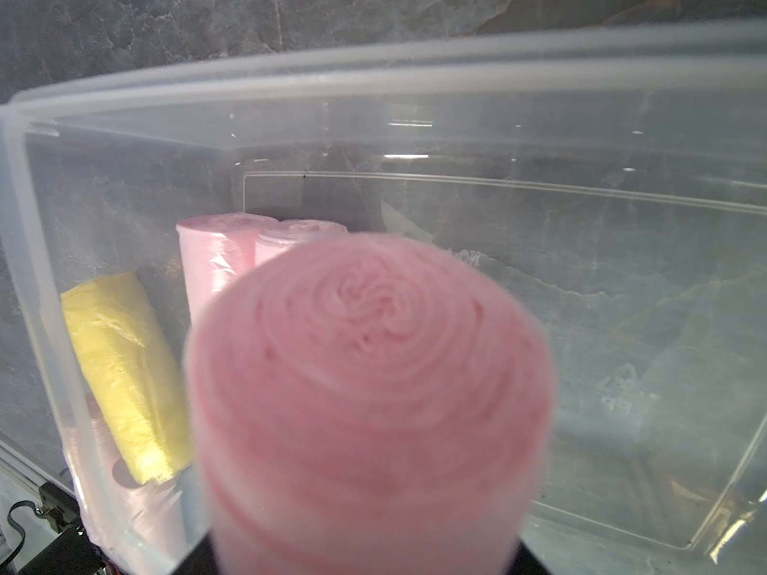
Would the yellow roll @ (129,368) have a smaller row number than the pink cylindrical plastic trash-bag roll @ (216,238) in an image array where row 0 is the top?
A: no
B: yes
Answer: A
Compared with the spot now at the image centre, does the yellow roll @ (129,368) slip out of the picture later or earlier when the camera turns left?
A: earlier
B: later
Answer: B
